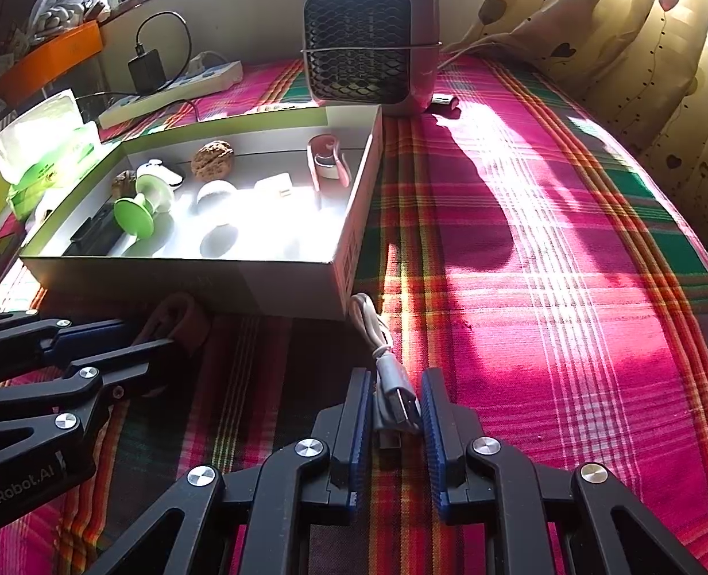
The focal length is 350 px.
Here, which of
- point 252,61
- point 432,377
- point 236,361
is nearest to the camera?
point 432,377

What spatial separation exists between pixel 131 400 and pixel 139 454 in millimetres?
27

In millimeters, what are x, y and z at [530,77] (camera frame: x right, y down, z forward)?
(223, -279, 362)

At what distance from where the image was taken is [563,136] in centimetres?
24.3

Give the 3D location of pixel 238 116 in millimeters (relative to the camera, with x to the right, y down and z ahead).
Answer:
(-87, -124, 228)

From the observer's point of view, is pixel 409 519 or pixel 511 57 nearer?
pixel 409 519

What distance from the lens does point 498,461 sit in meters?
0.068

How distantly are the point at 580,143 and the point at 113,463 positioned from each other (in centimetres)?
37.7

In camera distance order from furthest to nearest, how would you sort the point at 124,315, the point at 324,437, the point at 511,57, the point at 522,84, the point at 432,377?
the point at 511,57 → the point at 522,84 → the point at 124,315 → the point at 432,377 → the point at 324,437

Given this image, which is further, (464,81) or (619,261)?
(464,81)

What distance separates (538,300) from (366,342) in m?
0.079

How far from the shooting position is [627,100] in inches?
16.43

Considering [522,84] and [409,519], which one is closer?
[409,519]

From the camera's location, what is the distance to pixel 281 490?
6.5cm

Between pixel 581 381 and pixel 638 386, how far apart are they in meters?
0.030

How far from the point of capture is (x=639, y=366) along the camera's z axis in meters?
0.113

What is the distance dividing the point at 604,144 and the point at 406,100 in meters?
0.181

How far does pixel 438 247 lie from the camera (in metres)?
0.170

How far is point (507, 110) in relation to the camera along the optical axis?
281 millimetres

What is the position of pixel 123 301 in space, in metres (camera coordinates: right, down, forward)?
(-0.131, 0.008, 0.169)

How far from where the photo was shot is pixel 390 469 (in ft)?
0.353

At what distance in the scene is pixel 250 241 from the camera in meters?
0.186

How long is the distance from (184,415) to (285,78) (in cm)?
42.7
